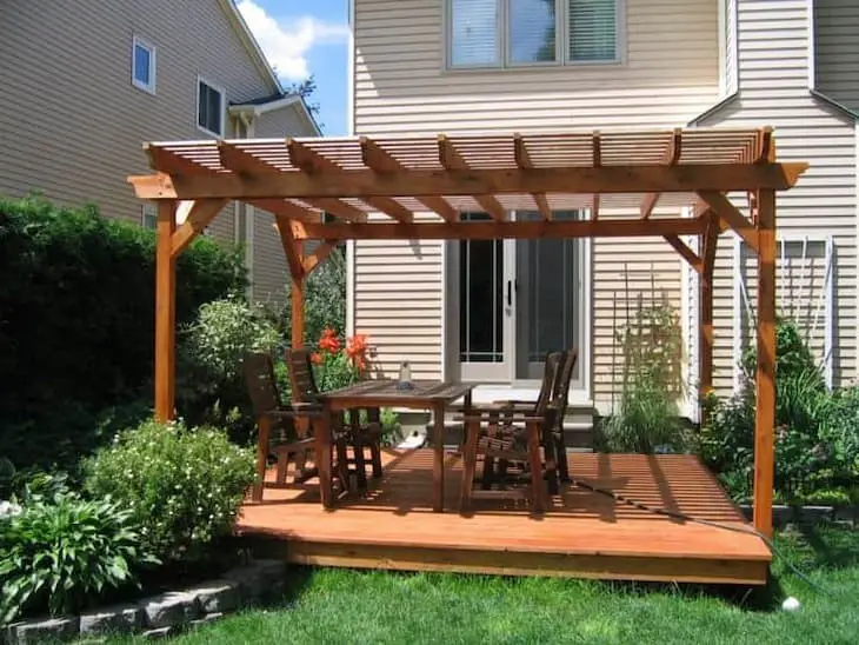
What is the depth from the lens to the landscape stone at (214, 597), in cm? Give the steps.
Edges: (189, 591), (240, 591)
True span across the line of sight ≈ 25.7 cm
Span in pixels = 240 - 189 = 51 px
Focal length ≈ 890 px
Distance from the camera = focal length × true span / span in pixels = 890 × 25.7 / 51 = 448.5 cm
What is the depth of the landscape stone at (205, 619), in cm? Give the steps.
Edges: (190, 622), (224, 615)
True span across the line of sight ≈ 17.0 cm
Span in pixels = √((224 - 190)² + (622 - 615)²) = 35 px
Distance from the camera = focal length × true span / span in pixels = 890 × 17.0 / 35 = 432.3 cm
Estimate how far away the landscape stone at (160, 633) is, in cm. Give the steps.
Edges: (142, 636), (174, 630)
True span across the line of sight ≈ 15.4 cm
Span in pixels = √((174 - 142)² + (636 - 630)²) = 33 px
Distance from the camera = focal length × true span / span in pixels = 890 × 15.4 / 33 = 415.3 cm
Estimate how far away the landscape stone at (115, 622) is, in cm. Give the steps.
Edges: (79, 624), (143, 616)
True span across the line of sight ≈ 30.1 cm
Span in pixels = √((143 - 79)² + (624 - 616)²) = 64 px
Distance from the camera = focal length × true span / span in pixels = 890 × 30.1 / 64 = 418.6 cm
